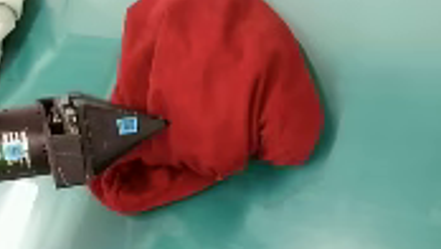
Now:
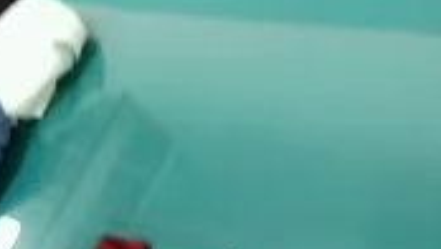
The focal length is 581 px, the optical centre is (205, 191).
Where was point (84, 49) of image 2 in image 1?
[26, 4]
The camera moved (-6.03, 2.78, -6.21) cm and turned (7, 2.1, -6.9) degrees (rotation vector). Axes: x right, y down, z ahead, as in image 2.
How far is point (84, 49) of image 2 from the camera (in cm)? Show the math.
In image 1: (26, 4)
Lens distortion: small
With the camera's turn undone = (26, 4) rotated by (-7, -2.1, 6.9) degrees = (28, 57)
Disparity in x = 28 - 84 = -56 px
Pixels from centre = 28 - 205 = -177 px
Depth = (focal length * move right - pixels from centre * move ahead) / disparity = (581 * (-6.03) - (-177) * (-6.21)) / (-56) = (-3503.43 - 1099.17) / (-56) = -4602.6 / (-56) = 82.2 cm
